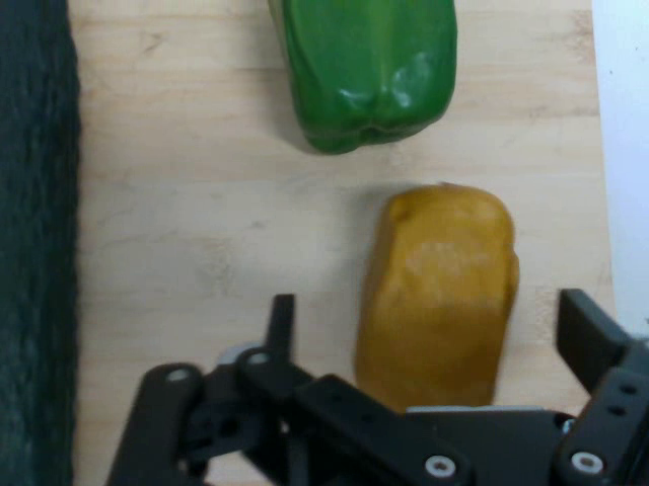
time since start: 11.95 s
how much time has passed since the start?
11.95 s have passed since the start.
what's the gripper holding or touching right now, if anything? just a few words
nothing, its jaws look open
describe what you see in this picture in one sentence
a black gripper is open near a yellow-brown oblong object on a light wooden surface, with a green pepper above it, a dark strip on the left and something white on the right.
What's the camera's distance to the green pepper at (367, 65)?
~0.203 meters
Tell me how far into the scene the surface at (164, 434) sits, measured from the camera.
~0.110 meters
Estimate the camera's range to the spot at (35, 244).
~0.220 meters
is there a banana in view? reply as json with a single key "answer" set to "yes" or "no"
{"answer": "no"}
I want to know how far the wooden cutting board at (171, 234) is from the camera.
~0.250 meters
